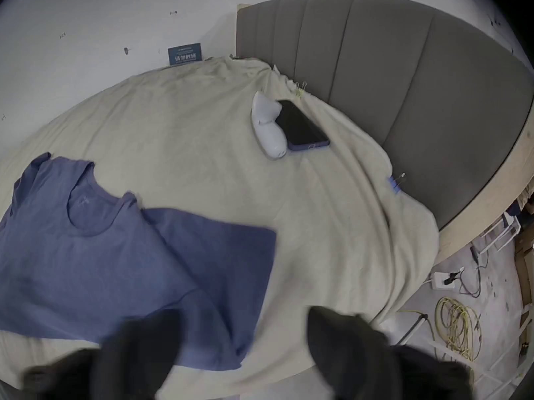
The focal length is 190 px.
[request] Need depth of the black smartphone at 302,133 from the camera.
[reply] about 28.0 cm
